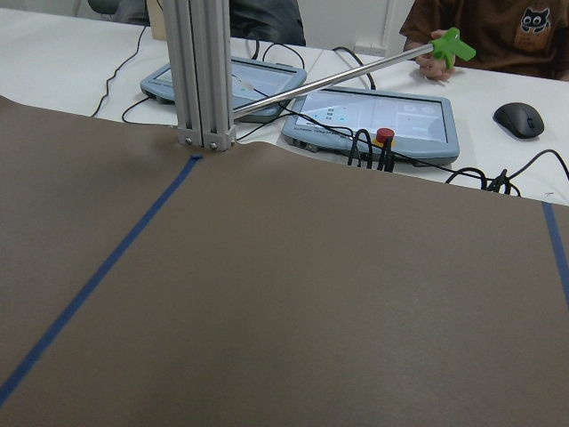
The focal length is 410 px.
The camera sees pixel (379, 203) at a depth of 18 inches.
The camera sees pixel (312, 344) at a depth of 12 inches.
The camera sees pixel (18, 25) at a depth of 46 inches.
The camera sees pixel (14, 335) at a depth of 12 inches.
